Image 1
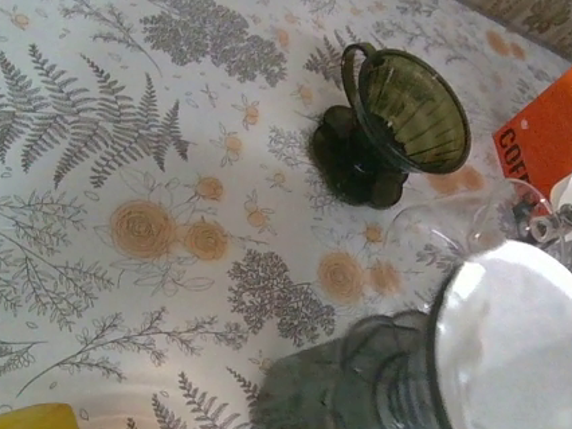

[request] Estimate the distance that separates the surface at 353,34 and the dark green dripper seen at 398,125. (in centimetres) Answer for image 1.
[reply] approximately 13.6 centimeters
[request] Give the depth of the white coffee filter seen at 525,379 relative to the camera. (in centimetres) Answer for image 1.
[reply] approximately 19.3 centimeters
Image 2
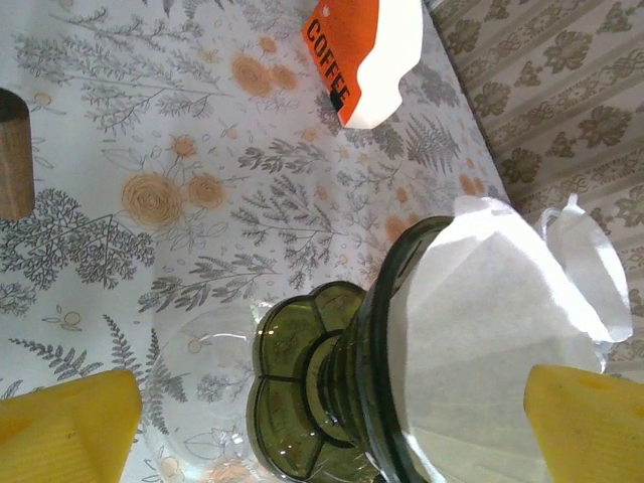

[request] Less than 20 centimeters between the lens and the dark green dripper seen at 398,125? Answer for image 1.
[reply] no
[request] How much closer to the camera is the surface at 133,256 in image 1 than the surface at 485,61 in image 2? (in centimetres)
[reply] 41.5 centimeters
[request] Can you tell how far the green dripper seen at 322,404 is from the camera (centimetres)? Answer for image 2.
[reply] approximately 16.2 centimeters
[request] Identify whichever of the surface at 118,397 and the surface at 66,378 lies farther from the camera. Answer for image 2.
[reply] the surface at 66,378
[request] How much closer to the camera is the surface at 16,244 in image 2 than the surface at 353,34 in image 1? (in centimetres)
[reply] 30.9 centimeters
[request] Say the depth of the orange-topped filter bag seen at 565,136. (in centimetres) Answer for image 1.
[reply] approximately 46.6 centimeters
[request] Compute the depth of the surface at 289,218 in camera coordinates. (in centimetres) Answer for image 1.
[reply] approximately 39.2 centimeters
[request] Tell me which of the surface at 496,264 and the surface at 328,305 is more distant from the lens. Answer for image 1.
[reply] the surface at 328,305
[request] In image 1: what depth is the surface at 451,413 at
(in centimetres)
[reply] approximately 17.5 centimeters
